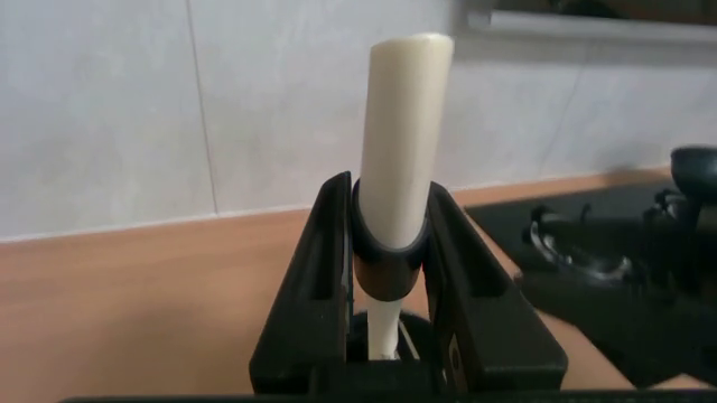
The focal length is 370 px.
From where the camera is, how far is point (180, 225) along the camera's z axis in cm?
62.0

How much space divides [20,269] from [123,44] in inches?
13.33

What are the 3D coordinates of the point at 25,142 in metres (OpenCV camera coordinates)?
(-0.472, -0.091, 0.514)

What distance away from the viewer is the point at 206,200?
0.669 meters

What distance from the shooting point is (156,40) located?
0.497 metres

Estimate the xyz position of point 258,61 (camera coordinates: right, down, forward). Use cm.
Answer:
(-15.2, -22.3, 55.8)

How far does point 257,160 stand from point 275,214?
0.348ft

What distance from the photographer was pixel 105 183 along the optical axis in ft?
1.928

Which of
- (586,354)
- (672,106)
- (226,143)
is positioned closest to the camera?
(586,354)

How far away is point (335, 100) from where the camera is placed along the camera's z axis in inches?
25.10

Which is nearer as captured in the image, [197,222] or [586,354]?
[586,354]

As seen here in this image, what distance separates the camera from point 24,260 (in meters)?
0.510

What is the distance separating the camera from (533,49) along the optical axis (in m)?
0.646

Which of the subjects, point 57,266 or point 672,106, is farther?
point 672,106

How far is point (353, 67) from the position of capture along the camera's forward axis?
23.82 inches

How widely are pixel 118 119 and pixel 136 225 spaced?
0.638ft

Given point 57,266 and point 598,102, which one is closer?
point 57,266

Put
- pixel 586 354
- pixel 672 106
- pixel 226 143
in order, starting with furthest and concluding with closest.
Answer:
pixel 672 106
pixel 226 143
pixel 586 354

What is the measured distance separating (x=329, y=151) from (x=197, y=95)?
0.797 feet

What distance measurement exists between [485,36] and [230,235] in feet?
1.790

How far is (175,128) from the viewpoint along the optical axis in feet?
1.887

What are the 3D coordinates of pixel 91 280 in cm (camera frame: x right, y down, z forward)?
(-36.7, 10.2, 50.1)

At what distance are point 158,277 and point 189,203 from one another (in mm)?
173
